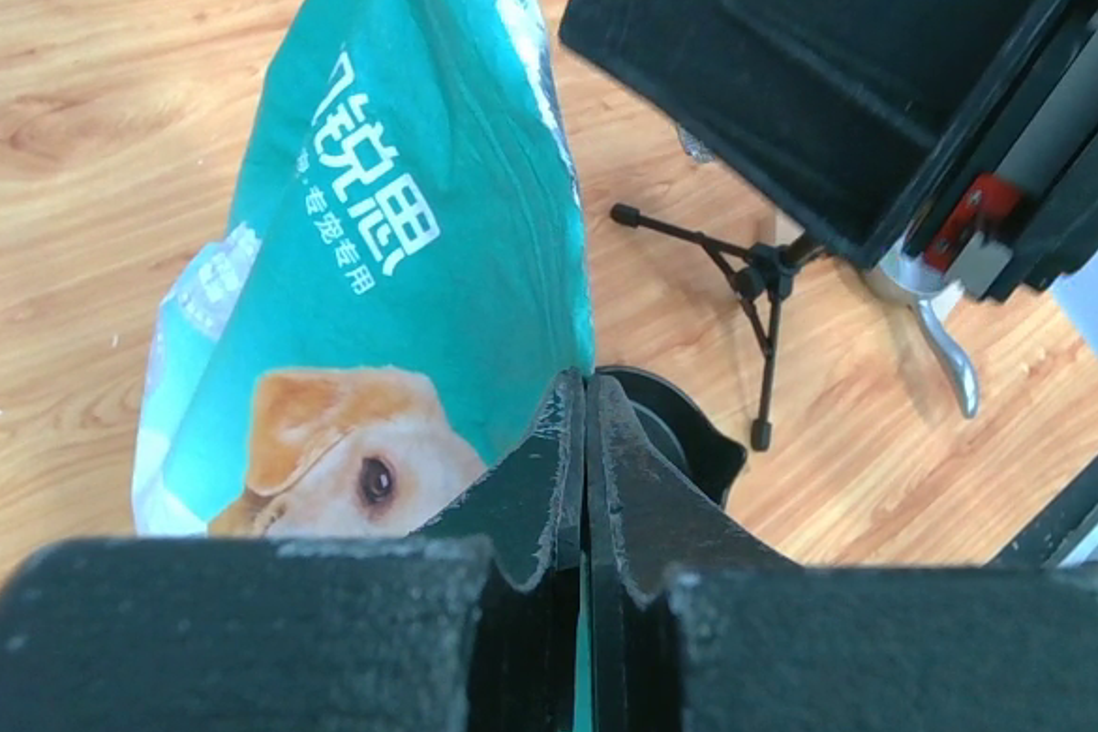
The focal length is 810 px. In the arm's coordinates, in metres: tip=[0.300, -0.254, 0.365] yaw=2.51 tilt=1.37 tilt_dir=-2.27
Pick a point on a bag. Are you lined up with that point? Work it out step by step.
Bag: at (372, 327)
Spot straight below the gripper: (392, 599)
Offset right in the image ≈ -0.038 m
Offset up in the image ≈ 0.025 m
Image right, in the arm's axes = (cos(yaw), sin(yaw)) = (cos(2.51), sin(2.51)) = (-0.807, 0.590)
Image up, in the arm's axes = (-sin(yaw), cos(yaw)) = (-0.590, -0.807)
Move = offset right × image right + offset up × image up = -0.038 × (-0.807, 0.590) + 0.025 × (-0.590, -0.807) = (0.016, -0.043) m
Target = tip + move = (0.300, -0.254) + (0.016, -0.043) = (0.316, -0.297) m
Length of the move = √(0.016² + (-0.043)²) = 0.046 m
Lined up (within 0.02 m)? 0.046 ≥ 0.02, so no
